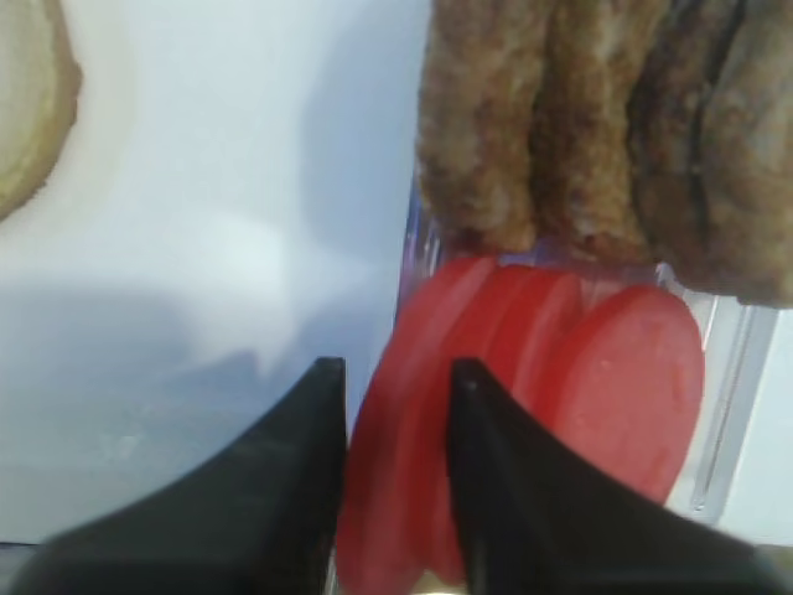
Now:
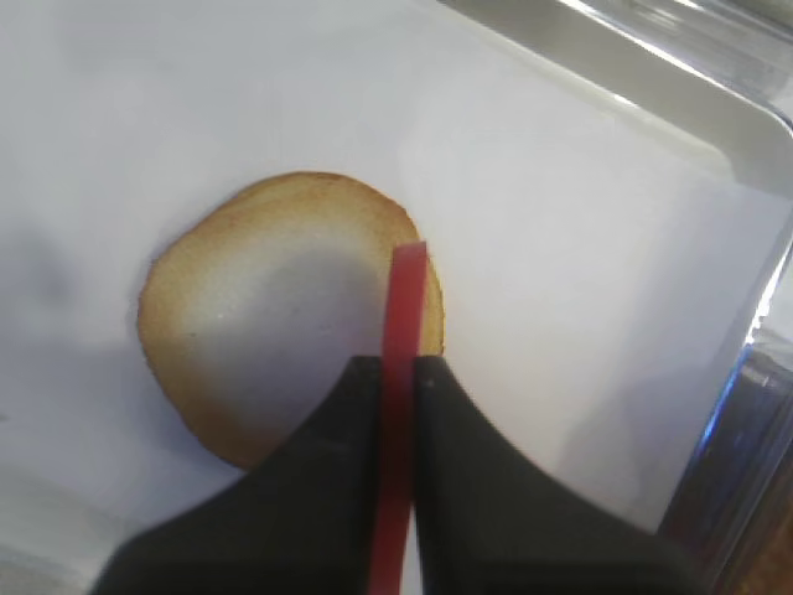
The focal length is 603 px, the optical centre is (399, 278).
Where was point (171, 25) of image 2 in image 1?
out of view
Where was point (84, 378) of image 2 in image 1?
out of view
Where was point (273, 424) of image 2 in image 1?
out of view
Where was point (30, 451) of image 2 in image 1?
out of view
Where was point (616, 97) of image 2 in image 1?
out of view
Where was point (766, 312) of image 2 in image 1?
out of view
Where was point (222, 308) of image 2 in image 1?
out of view
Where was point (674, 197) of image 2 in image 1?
out of view
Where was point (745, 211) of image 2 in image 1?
out of view
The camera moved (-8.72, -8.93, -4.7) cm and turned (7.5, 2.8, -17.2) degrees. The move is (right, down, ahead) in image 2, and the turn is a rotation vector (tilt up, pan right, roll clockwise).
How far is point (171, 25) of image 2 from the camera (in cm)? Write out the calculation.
Same point in image 1: out of view, so can't triangulate
Depth by eye ~ 19.9 cm
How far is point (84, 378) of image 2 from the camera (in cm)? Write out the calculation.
Same point in image 1: out of view, so can't triangulate
Depth by eye ~ 20.0 cm
